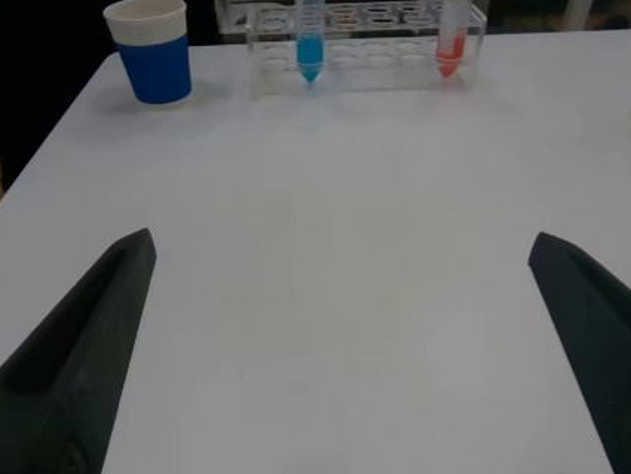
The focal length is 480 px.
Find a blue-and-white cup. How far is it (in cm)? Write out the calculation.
Position in the image: (159, 36)
Edges: (120, 53), (188, 49)
Size in pixels = √((188 - 120)² + (53 - 49)²) = 68 px
Real size ≈ 6.4 cm
Depth = focal length × real size / size in pixels = 480 × 6.4 / 68 = 45.2 cm
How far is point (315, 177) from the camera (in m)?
0.394
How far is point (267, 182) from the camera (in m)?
0.390
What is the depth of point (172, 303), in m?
0.296
